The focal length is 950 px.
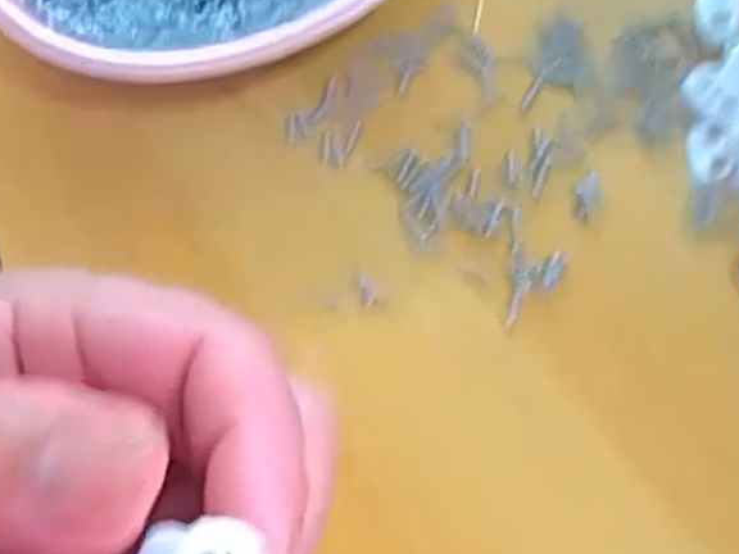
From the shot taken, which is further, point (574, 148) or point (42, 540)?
point (574, 148)

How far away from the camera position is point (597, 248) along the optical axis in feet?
0.88

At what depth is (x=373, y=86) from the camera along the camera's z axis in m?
0.31

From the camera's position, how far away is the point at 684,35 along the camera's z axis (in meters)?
0.29

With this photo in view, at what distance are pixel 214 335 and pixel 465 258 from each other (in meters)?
0.14

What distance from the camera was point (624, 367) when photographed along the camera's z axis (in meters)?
0.25

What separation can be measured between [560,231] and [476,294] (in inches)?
1.20

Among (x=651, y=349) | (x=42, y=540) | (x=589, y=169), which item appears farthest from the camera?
(x=589, y=169)

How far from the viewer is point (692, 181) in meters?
0.27

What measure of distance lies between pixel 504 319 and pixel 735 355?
63 mm

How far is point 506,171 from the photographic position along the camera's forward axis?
285 millimetres

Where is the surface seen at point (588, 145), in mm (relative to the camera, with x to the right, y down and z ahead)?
(66, -40, 285)

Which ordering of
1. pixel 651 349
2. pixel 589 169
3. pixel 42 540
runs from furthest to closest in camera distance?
pixel 589 169 → pixel 651 349 → pixel 42 540

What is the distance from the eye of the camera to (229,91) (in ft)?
1.08

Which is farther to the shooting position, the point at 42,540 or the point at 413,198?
the point at 413,198

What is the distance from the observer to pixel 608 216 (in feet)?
0.89

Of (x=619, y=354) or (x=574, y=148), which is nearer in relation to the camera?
(x=619, y=354)

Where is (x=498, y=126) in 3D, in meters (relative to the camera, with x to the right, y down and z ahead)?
(0.040, -0.046, 0.293)

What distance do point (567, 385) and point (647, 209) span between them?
0.06m

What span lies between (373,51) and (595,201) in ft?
0.31

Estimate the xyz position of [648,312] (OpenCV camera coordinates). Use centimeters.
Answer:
(7.7, 1.0, 25.6)

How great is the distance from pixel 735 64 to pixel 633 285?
7.6cm

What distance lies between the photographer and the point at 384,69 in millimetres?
314
